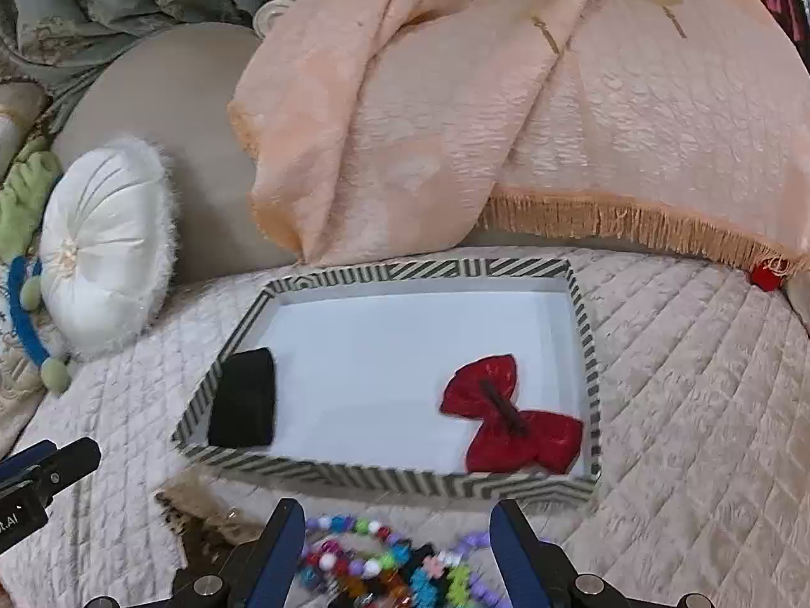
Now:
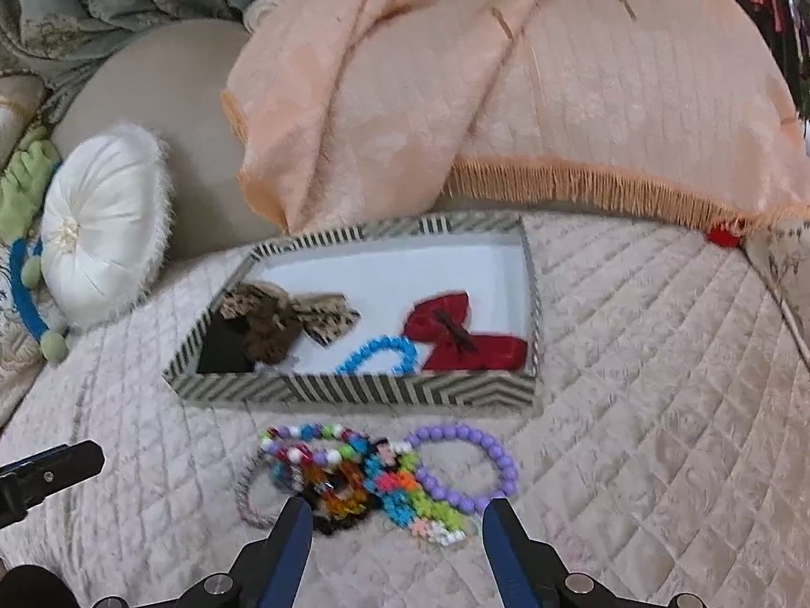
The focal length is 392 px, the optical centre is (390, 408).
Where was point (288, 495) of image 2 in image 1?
[319, 597]
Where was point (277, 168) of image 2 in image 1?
[293, 193]
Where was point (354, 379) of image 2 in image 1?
[391, 470]
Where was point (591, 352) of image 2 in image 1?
[648, 432]
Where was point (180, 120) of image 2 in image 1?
[185, 133]
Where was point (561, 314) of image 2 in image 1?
[615, 384]
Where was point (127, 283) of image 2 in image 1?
[129, 312]
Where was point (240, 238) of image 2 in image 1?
[252, 264]
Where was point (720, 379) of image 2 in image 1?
[772, 460]
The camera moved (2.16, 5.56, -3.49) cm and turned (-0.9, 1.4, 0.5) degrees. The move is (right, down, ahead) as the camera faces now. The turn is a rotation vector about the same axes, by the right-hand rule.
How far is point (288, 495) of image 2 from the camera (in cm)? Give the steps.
In image 1: (319, 597)
Lens distortion: too large to triangulate
Estimated depth ≈ 25.8 cm
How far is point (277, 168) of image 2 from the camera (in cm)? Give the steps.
In image 1: (293, 193)
Lens distortion: too large to triangulate
Estimated depth ≈ 44.9 cm
